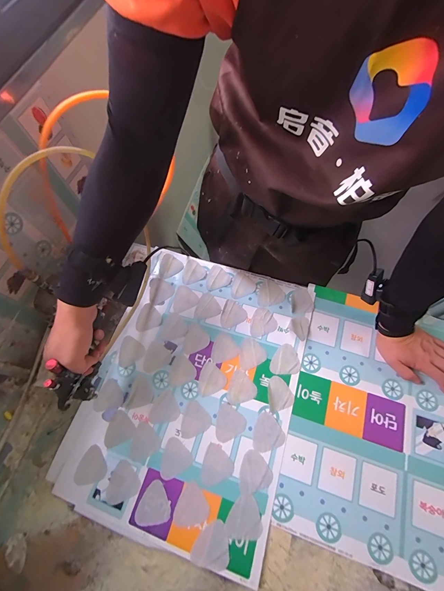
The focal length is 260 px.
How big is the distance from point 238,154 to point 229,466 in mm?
525

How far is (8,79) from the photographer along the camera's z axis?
40.1 cm

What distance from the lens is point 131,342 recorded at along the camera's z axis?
567 mm

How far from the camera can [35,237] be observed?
51.6 cm

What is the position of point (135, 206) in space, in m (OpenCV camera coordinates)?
(-0.120, -0.124, 0.365)

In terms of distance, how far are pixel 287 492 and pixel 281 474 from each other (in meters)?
0.027

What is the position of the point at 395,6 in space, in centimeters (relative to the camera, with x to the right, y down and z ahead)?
(11.6, -19.3, 17.5)

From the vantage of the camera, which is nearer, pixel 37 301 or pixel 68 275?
pixel 68 275

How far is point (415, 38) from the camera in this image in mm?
189

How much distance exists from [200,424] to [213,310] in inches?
9.15

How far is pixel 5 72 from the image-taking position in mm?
395

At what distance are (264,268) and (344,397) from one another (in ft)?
1.028

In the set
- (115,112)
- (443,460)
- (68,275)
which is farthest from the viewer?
(443,460)

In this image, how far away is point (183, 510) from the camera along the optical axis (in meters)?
0.449

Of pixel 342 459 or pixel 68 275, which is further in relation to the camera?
pixel 342 459

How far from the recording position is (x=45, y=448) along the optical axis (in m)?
0.507

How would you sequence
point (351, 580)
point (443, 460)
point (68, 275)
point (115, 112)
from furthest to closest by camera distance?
point (443, 460) > point (351, 580) > point (68, 275) > point (115, 112)

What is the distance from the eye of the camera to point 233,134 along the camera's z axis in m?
0.369

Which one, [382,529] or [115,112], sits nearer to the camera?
[115,112]

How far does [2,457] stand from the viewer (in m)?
0.500

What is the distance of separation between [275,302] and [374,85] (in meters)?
0.416

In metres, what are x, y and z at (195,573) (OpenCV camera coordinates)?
(-0.043, 0.450, 0.426)

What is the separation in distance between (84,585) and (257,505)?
305 millimetres
